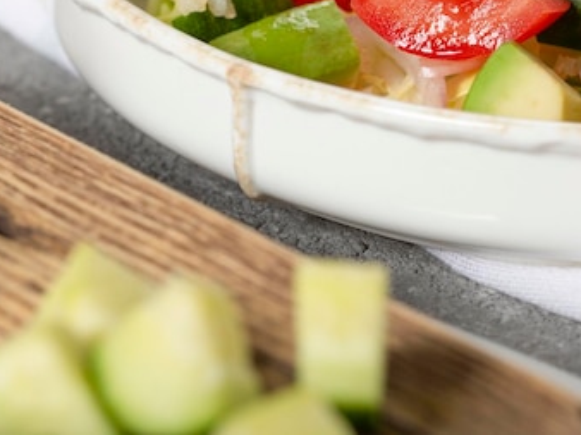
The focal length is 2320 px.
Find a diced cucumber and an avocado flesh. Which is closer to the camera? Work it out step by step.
Diced cucumber: pixel (342, 334), depth: about 34.6 cm
Avocado flesh: pixel (528, 90), depth: about 41.1 cm
Depths: 34.6 < 41.1
Closer: diced cucumber
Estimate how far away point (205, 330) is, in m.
0.342
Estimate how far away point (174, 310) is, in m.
0.343
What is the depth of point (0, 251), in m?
0.390
